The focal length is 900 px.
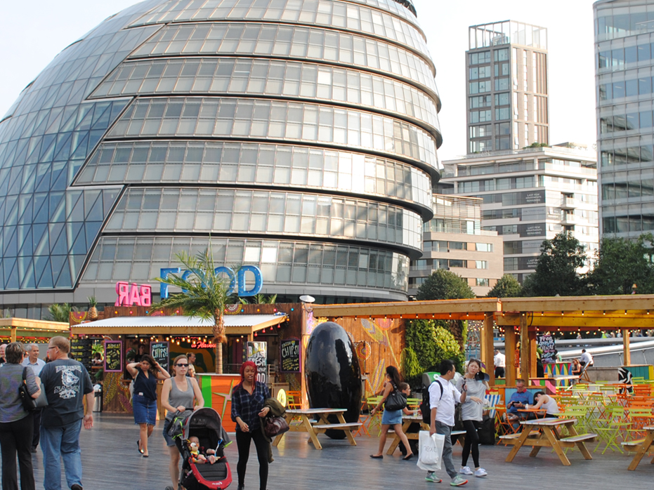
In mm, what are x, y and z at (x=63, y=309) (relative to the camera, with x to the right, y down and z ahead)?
(-15227, 3750, 53016)

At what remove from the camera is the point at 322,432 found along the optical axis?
810 inches

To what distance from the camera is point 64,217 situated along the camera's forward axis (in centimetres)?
6341

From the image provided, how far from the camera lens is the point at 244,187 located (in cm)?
6186

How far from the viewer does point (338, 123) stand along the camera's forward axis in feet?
212

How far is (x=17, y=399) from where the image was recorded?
11364 mm

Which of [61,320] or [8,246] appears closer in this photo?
[61,320]

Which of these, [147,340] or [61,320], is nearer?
[147,340]

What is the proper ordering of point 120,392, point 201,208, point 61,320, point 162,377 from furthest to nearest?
point 201,208 > point 61,320 > point 120,392 > point 162,377

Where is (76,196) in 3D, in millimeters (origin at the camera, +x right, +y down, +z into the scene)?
(-17347, -3342, 63258)

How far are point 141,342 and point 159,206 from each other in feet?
101

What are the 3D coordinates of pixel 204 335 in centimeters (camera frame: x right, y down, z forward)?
(-430, 315, 3189)

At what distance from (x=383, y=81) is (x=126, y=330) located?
42.3 m

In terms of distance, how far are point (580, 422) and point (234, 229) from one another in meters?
44.5

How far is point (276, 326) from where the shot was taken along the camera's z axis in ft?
101

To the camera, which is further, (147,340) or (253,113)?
(253,113)

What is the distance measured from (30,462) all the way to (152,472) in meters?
3.43

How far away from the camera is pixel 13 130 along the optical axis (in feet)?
236

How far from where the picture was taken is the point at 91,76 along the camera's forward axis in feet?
222

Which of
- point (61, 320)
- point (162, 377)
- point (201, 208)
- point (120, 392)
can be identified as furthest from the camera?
point (201, 208)

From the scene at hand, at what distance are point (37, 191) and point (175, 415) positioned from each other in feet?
185

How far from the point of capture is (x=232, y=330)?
2855cm

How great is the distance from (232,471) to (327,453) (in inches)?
120
